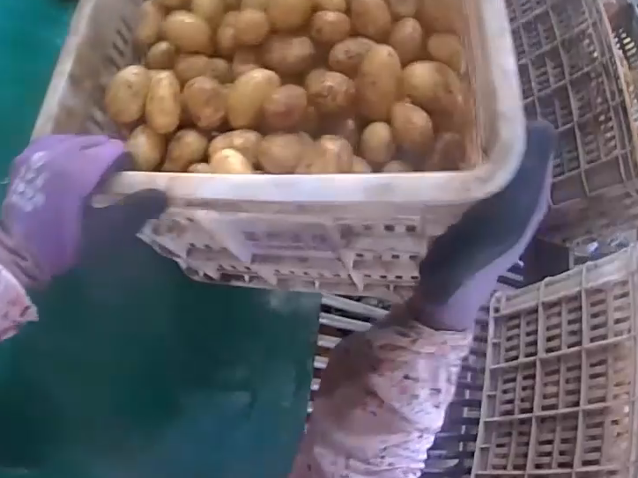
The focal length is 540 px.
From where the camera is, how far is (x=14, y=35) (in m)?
0.54

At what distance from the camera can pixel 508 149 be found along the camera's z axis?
0.30 meters

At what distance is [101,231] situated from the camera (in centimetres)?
52.4

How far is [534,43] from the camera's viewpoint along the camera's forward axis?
93.2 cm

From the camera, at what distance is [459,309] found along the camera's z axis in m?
0.33

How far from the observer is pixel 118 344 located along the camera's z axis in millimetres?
535

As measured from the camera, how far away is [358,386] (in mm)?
387

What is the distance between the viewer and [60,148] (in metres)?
0.32

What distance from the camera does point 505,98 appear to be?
0.31 m
